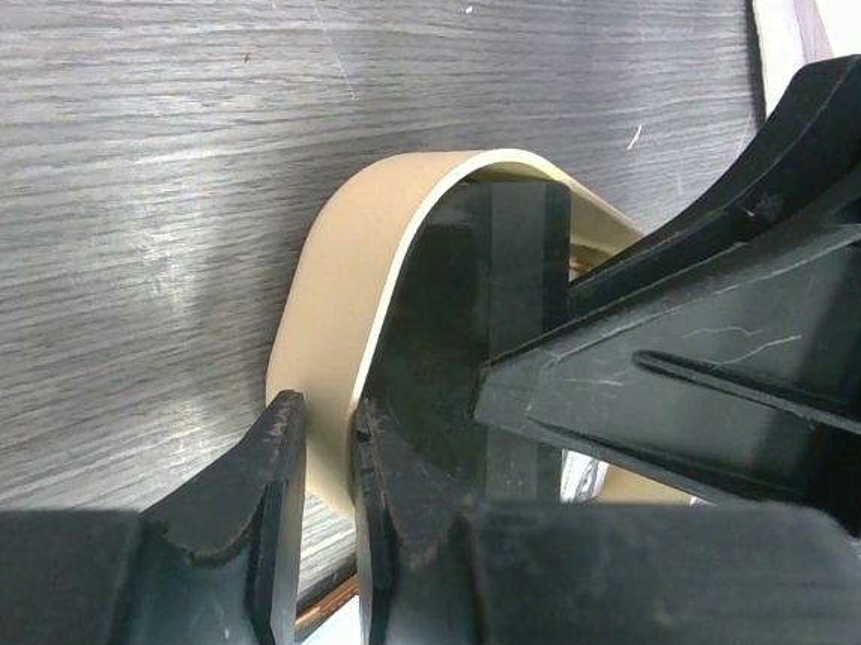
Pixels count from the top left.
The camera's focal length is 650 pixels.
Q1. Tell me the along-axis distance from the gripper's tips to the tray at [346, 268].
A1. Looks like 0.020 m.

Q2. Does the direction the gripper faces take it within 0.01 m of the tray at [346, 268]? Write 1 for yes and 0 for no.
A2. 0

